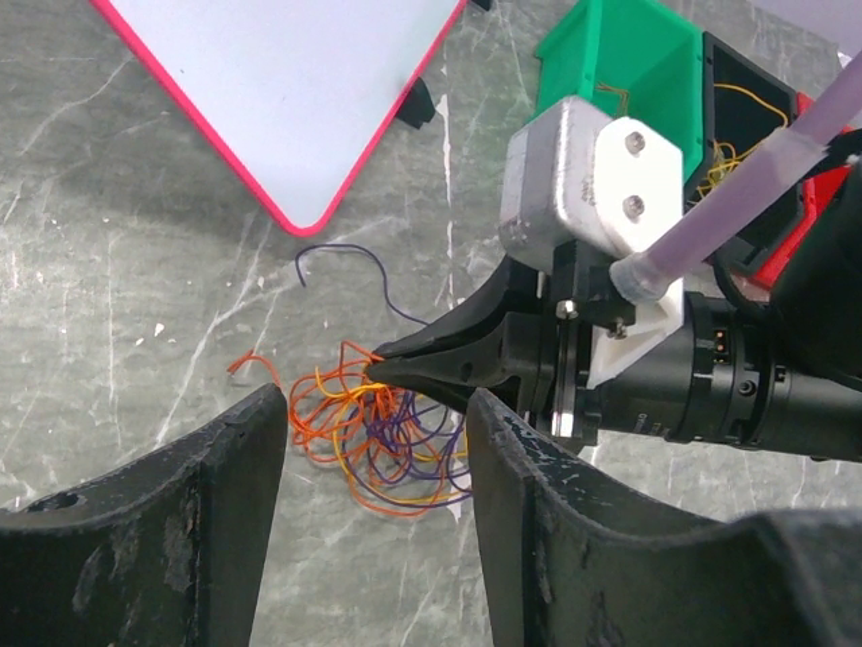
how far the whiteboard at 288,74 from gripper fingers
I need it in mm. -> 253mm
